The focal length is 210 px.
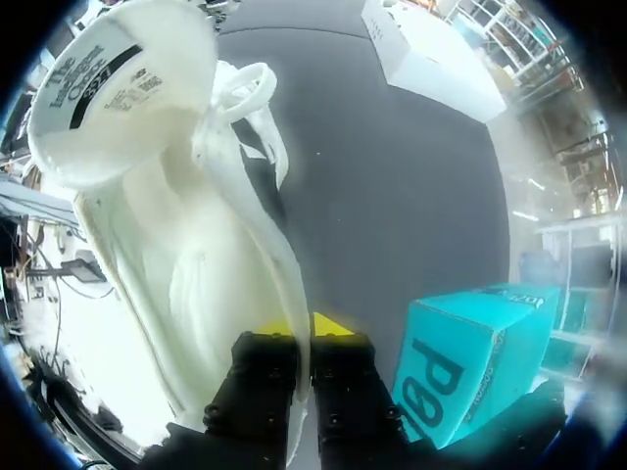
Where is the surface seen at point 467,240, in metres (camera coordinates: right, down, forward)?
(0.280, 0.005, 0.279)

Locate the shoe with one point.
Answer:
[187,265]

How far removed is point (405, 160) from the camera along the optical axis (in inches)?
10.93

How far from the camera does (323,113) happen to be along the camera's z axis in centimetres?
27.3

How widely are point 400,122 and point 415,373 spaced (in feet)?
1.27

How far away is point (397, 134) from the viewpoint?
28.0 cm

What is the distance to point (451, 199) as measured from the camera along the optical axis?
11.04 inches

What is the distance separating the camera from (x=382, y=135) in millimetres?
278

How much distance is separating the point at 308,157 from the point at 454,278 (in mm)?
298

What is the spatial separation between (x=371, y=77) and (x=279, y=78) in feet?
0.56

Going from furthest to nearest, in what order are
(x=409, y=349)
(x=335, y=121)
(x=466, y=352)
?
1. (x=335, y=121)
2. (x=409, y=349)
3. (x=466, y=352)

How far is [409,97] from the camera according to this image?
0.29 metres

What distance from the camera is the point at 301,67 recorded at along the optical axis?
0.914 ft

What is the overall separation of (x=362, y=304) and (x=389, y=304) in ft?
0.13

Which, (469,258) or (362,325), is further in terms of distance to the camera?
(469,258)

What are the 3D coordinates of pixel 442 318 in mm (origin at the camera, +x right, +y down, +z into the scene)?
(157, 94, 188)

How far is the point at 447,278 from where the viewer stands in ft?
0.89

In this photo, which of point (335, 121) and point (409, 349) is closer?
point (409, 349)
